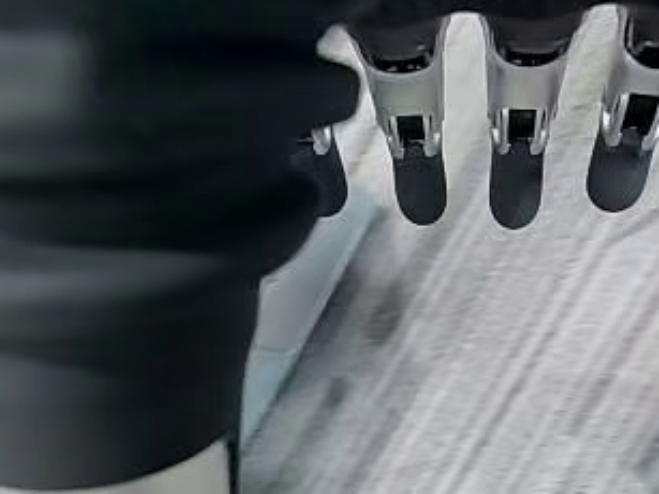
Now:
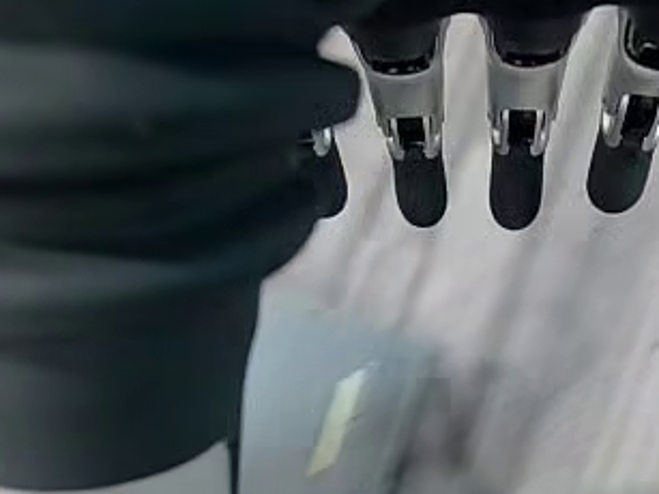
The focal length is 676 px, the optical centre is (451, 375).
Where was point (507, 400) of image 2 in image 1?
[446, 269]
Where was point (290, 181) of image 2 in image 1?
on the gripper
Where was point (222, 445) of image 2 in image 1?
on the gripper
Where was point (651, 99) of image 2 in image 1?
on the gripper
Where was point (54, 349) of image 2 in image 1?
on the gripper
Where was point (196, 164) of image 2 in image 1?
on the gripper
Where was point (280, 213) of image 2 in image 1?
on the gripper
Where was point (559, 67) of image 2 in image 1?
on the gripper
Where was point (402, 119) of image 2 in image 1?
on the gripper
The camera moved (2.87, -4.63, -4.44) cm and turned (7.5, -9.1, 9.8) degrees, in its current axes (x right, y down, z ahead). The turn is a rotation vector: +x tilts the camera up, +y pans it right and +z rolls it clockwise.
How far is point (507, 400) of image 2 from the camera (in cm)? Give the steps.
In image 1: (446, 269)
Lens distortion: small
Corrected for the turn = (446, 269) rotated by (-7.5, 9.1, -9.8) degrees = (543, 351)
Disparity in y = 351 − 400 = -49 px
Pixels from centre = 351 − 375 = -24 px
Depth = (focal length × move down − pixels from centre × move ahead) / disparity = (676 × (-4.63) − (-24) × (-4.44)) / (-49) = (-3129.88 − 106.56) / (-49) = -3236.44 / (-49) = 66.0 cm
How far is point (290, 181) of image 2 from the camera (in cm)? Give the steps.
In image 1: it moves with the camera, so can't triangulate
Estimated depth ≈ 6.7 cm
